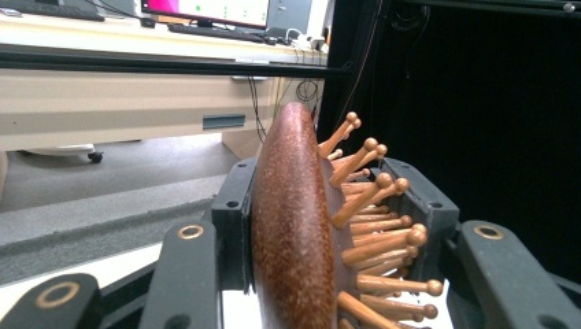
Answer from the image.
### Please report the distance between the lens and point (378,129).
That's 1.43 m.

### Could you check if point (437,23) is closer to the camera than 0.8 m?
Nope

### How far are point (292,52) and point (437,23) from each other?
Around 0.63 m.

